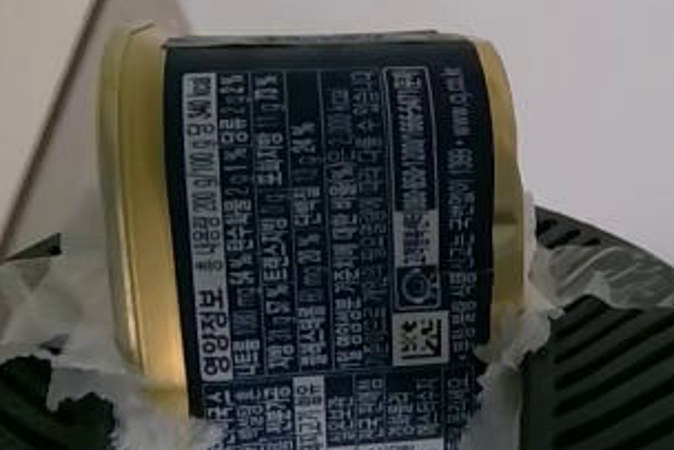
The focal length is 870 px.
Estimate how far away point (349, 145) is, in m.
0.096
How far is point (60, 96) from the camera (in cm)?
87.4
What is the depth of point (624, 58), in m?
0.806
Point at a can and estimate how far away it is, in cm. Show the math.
Pixel: (315, 247)
Edge pixels: (144, 374), (484, 342)
Span in pixels = sqrt((484 - 144)**2 + (374 - 342)**2) = 342 px
Physical span ~ 3.9 cm
Depth = focal length * physical span / span in pixels = 870 * 3.9 / 342 = 9.9 cm
